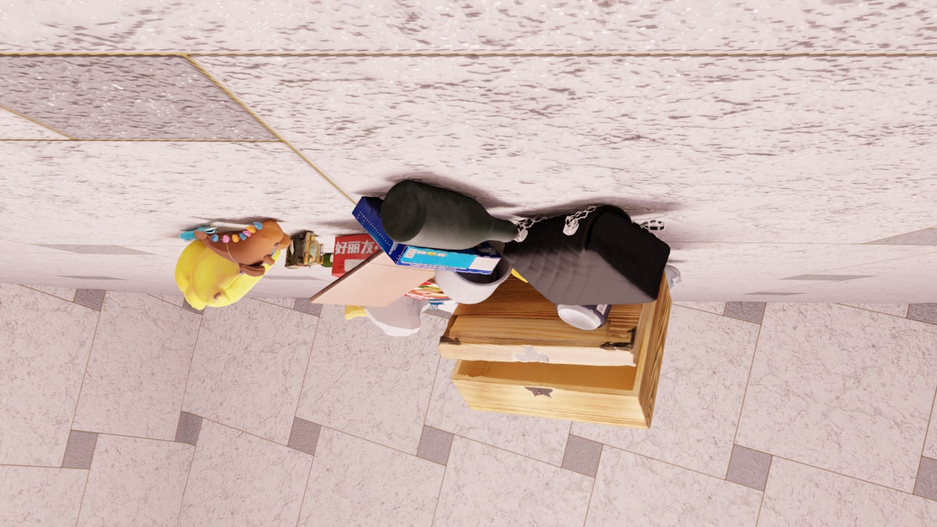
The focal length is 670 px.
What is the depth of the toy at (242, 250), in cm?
82.3
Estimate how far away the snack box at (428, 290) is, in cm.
101.8
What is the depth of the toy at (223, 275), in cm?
96.6
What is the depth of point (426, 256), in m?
0.67
